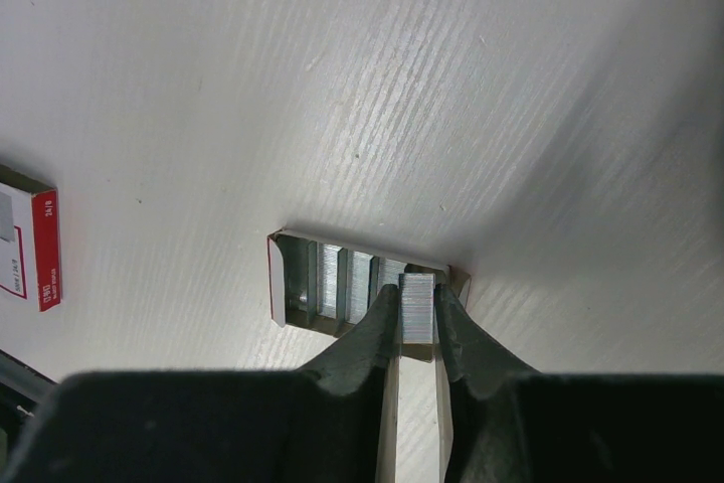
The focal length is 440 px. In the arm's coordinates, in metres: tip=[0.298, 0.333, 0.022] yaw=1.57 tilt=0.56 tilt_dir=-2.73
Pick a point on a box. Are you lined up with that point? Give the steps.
Box: at (28, 225)
Spot straight below the gripper: (421, 284)
Error right in the picture ≈ -0.180 m
Error up in the picture ≈ 0.007 m
Picture right, in the arm's axes = (cos(yaw), sin(yaw)) = (cos(1.57), sin(1.57)) = (0.001, 1.000)
Picture up, in the arm's axes = (-sin(yaw), cos(yaw)) = (-1.000, 0.001)
Move = error right · picture right + error up · picture up = -0.180 · (0.001, 1.000) + 0.007 · (-1.000, 0.001) = (-0.007, -0.180) m
Target = tip + move = (0.298, 0.333) + (-0.007, -0.180) = (0.291, 0.153) m
Length of the move = √((-0.007)² + (-0.180)²) = 0.180 m
Lined up (within 0.02 m)? 0.180 ≥ 0.02, so no
